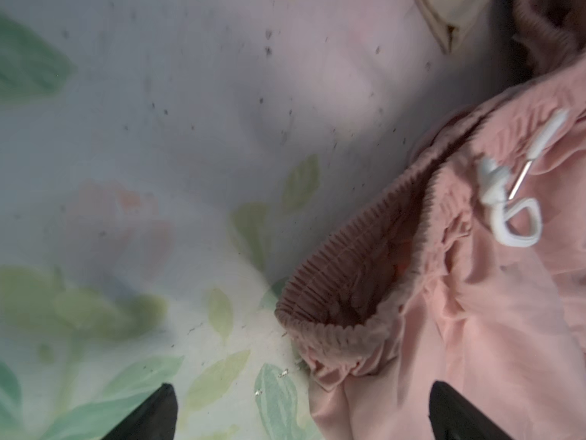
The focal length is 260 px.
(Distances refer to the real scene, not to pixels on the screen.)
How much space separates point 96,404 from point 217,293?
63 mm

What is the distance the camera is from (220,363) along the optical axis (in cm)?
12.4

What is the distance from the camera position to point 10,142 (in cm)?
9.0

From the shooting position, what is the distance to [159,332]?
11.2 centimetres

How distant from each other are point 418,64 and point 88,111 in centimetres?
16.1

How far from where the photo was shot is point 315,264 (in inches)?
4.61

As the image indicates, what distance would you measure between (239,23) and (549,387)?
0.295 m

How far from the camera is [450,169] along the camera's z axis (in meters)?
0.109

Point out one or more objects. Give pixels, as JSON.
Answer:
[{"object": "waistband", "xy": [361, 297]}]

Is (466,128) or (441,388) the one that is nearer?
(441,388)

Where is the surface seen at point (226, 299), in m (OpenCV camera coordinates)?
(-0.031, 0.036, 0.122)

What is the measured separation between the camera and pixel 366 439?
4.08 inches

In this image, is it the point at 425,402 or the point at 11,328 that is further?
the point at 425,402

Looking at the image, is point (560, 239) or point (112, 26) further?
point (560, 239)

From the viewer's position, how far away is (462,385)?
0.647 ft

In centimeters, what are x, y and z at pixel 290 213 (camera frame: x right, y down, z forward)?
(-0.1, -0.2, 13.0)

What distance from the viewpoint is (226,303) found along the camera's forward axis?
122 mm

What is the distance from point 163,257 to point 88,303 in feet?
0.100
